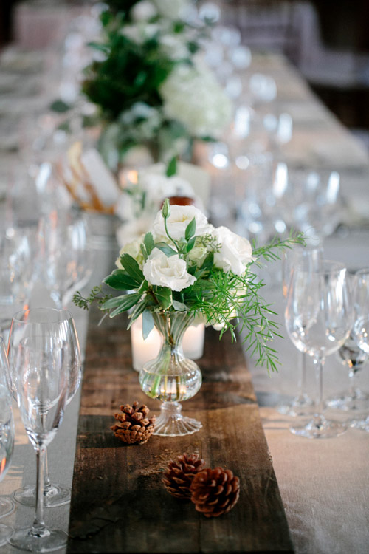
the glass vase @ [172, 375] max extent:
0.5 feet.
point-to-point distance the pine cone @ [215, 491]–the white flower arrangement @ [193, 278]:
0.8 feet.
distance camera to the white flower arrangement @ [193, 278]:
4.2 feet.
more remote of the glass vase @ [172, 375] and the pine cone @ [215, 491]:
The glass vase.
